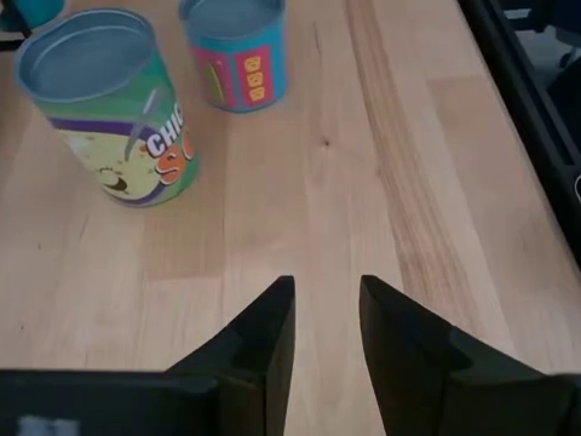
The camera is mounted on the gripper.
What's the actual width across the pink panel at pixel column 256, row 78? Answer in cm.
=> Roughly 2.1 centimeters.
The pink panel at pixel column 256, row 78 is how far from the green-labelled soup can at pixel column 115, row 108? Answer in cm.
=> Roughly 10.0 centimeters.
the green-labelled soup can at pixel column 115, row 108 vs the pink panel at pixel column 256, row 78, which is further away
=> The pink panel.
